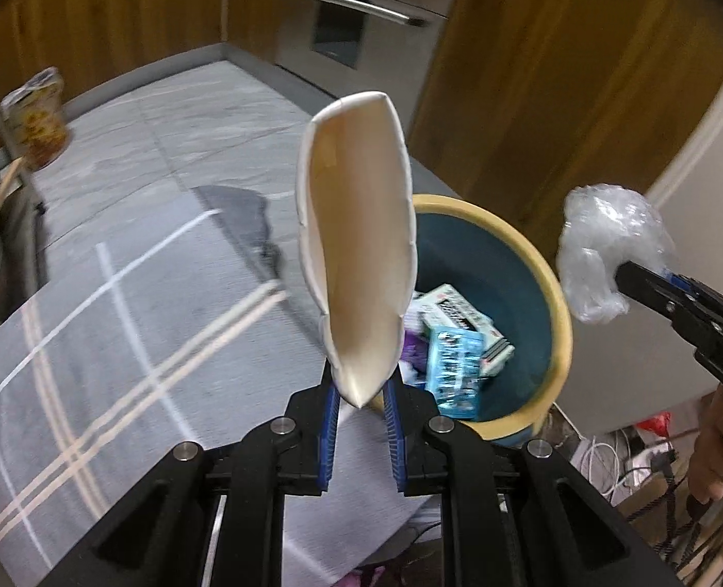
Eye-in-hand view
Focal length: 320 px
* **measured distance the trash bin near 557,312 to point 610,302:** 17.8 cm
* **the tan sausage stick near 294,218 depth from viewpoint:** not found
